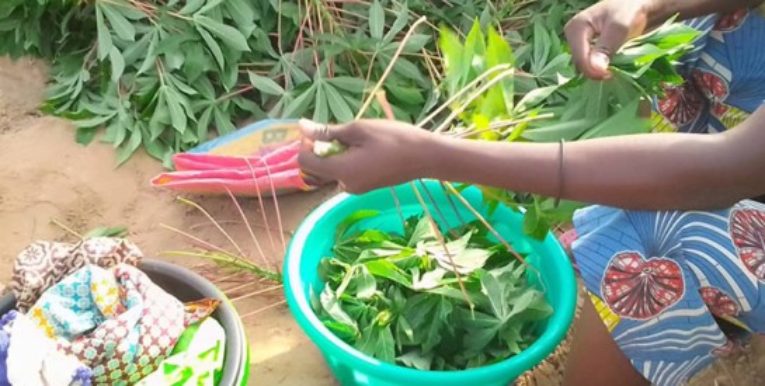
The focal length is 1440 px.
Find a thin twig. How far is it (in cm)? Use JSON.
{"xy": [428, 215], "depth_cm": 166.8}
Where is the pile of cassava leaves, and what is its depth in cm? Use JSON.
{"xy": [427, 295], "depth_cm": 178.8}
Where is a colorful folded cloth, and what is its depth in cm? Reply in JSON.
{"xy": [63, 264], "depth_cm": 177.3}
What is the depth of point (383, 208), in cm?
194.9
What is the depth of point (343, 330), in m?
1.759
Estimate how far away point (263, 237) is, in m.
2.106
